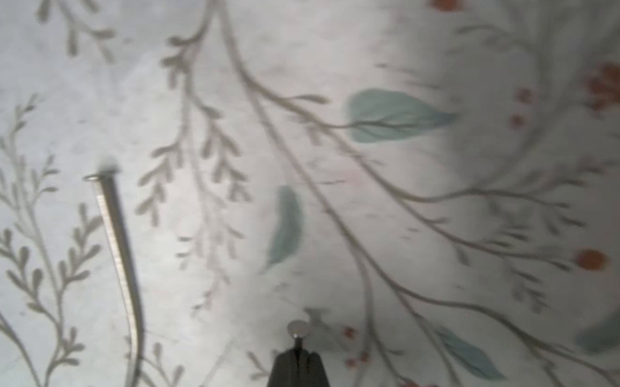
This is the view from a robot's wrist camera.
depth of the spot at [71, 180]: 9.2 cm
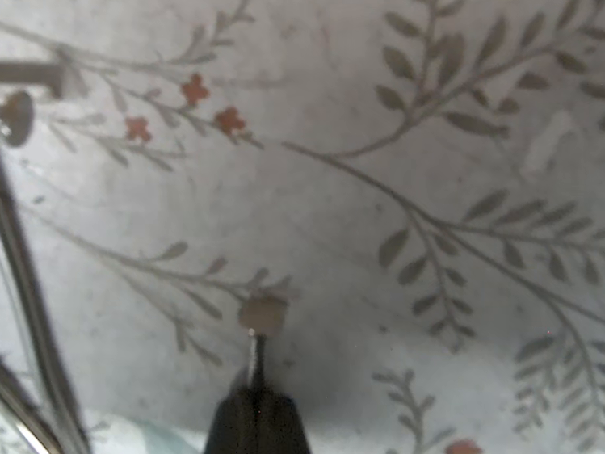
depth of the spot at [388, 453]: 11.3 cm
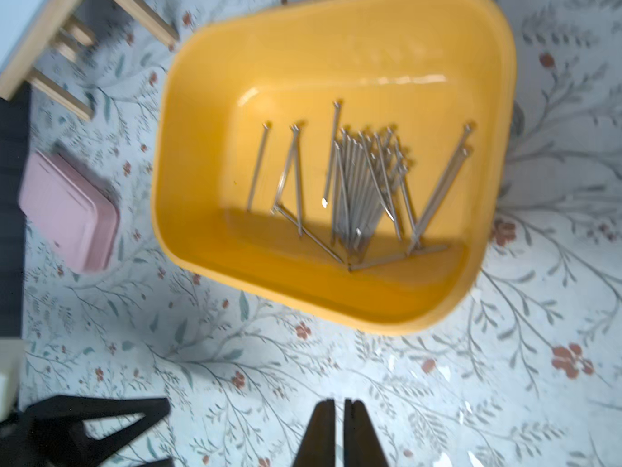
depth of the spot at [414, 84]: 21.1 cm
